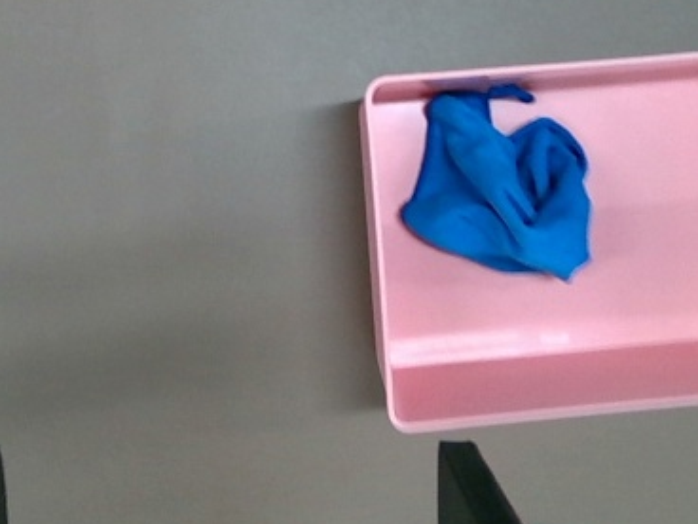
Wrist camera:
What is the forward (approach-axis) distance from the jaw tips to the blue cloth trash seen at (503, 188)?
36.4cm from the fingertips.
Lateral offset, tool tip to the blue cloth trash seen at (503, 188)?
Estimate: 18.1cm to the right.
